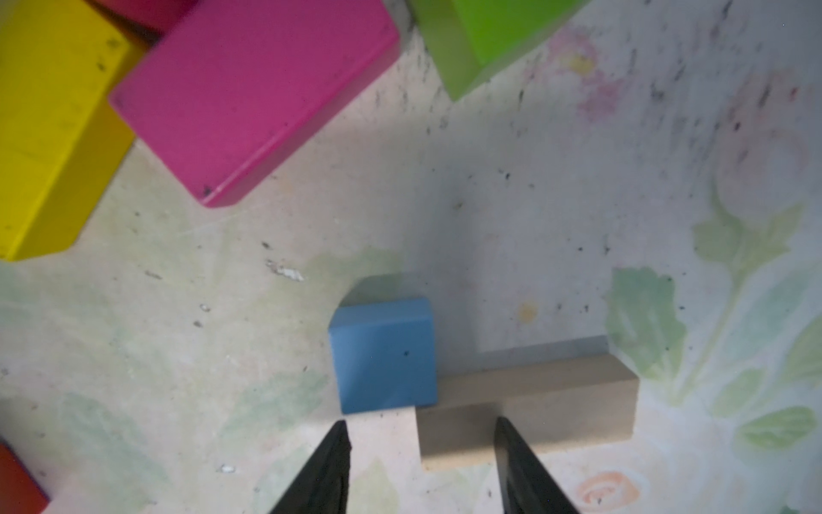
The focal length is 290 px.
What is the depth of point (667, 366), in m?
0.111
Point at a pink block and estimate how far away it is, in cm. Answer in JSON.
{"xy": [258, 68], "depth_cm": 6.2}
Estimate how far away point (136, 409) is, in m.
0.099
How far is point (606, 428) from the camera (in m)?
0.099
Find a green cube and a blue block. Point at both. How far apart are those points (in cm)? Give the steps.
Green cube: at (483, 43), depth ~ 5.3 cm
Blue block: at (381, 336), depth ~ 8.3 cm
Gap in the image plane ~ 6.1 cm
Depth gap = 8.3 - 5.3 = 3.0 cm
Distance = sqrt(gap in the image plane**2 + depth gap**2) = sqrt(6.1**2 + 3.0**2) = 6.8 cm
